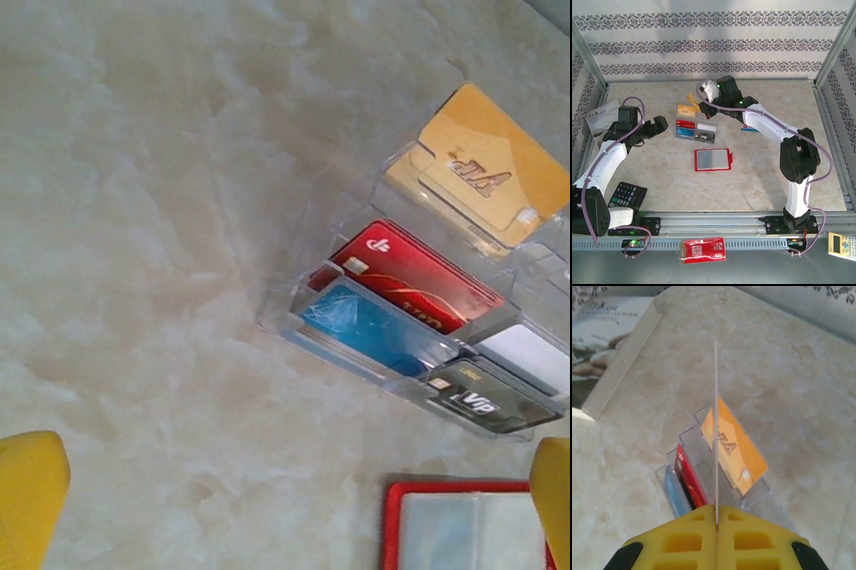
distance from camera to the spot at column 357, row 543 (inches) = 10.5
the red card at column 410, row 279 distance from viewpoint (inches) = 9.2
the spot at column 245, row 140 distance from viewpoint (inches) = 10.6
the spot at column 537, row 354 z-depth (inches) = 10.4
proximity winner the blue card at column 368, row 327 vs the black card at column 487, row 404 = blue card
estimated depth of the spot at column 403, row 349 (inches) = 10.0
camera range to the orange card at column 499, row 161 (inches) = 8.5
